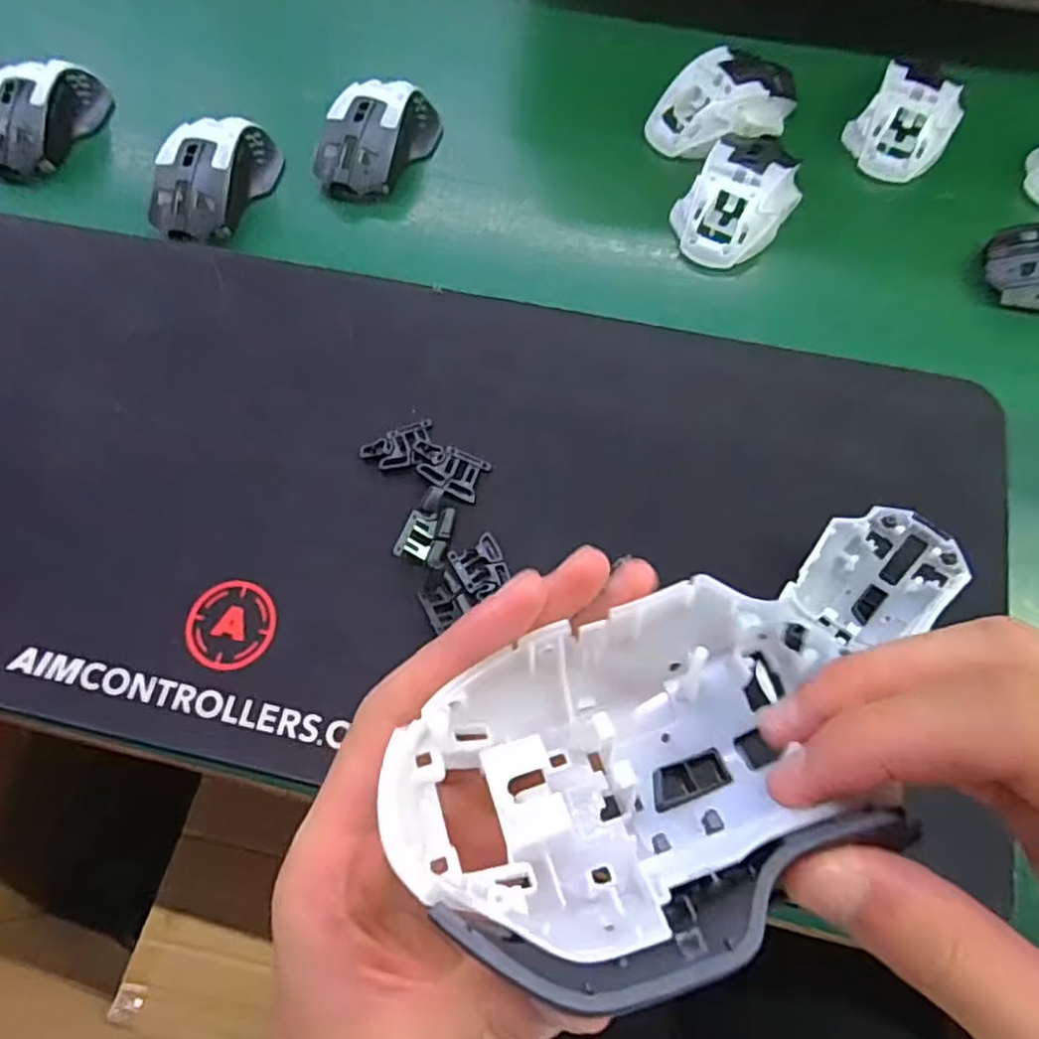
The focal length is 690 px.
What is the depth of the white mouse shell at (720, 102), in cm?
49.6
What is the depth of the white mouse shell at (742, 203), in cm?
45.9
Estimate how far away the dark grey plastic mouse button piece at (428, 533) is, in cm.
37.5
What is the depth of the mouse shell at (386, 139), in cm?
48.9
